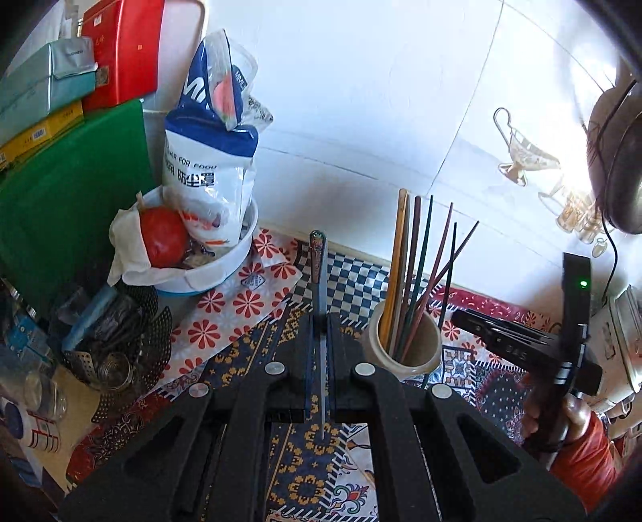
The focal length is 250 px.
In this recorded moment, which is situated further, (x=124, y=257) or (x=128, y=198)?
(x=128, y=198)

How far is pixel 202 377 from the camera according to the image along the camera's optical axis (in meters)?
0.25

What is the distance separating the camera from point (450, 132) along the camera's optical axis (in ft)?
0.76

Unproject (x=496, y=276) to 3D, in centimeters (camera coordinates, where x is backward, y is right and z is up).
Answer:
(-35.1, 30.5, -3.1)

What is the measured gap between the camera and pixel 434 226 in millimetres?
326

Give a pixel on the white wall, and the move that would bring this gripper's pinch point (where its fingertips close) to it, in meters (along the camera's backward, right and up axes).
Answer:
(361, 120), offset (-0.122, 0.047, 0.195)

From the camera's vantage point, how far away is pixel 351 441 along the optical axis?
236mm

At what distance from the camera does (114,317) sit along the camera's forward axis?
20.7 centimetres

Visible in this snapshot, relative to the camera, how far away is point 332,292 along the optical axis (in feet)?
1.25

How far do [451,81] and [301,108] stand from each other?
0.589ft

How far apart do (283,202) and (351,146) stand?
0.14 metres

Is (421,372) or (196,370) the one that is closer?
(421,372)

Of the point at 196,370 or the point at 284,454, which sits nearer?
the point at 284,454

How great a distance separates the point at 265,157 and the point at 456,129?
0.25 meters

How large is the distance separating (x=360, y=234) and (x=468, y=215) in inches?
6.55

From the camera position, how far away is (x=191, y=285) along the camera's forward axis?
24.4 cm

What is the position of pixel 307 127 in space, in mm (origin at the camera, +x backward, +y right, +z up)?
(-273, -17, 162)

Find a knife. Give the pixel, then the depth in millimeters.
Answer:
(319, 281), 128 millimeters

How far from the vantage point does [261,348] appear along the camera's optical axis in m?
0.30

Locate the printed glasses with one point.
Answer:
(578, 212)
